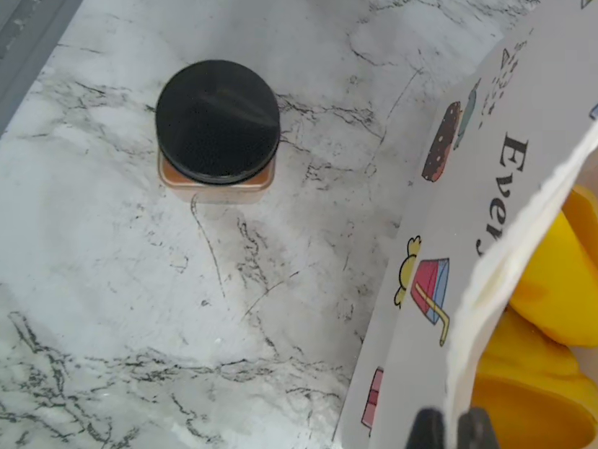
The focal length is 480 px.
[request] Point x=340, y=217 and the black-lidded spice jar at x=218, y=123: distance?
[reply] 12.7 cm
[request] is the black-lidded spice jar at x=218, y=123 nearer to camera compared to point x=36, y=302
[reply] Yes
[request] distance camera point x=358, y=219
[reply] 30.0 cm
[request] Estimate how far from the lens point x=141, y=172 is.
[reply] 28.6 cm
